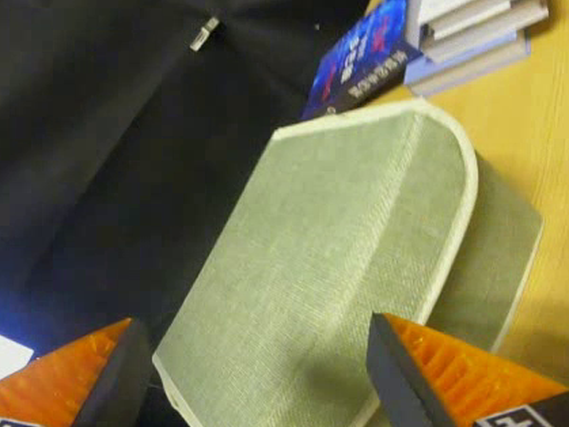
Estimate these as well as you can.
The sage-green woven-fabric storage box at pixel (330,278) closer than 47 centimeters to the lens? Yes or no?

Yes.

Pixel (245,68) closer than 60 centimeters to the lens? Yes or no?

No.

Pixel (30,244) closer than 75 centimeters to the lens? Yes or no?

No.

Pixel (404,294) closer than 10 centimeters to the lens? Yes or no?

No.

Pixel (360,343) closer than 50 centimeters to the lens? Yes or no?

Yes.

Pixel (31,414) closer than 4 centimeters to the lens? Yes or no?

No.

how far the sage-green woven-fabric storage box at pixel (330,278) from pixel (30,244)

Around 96.5 centimeters.

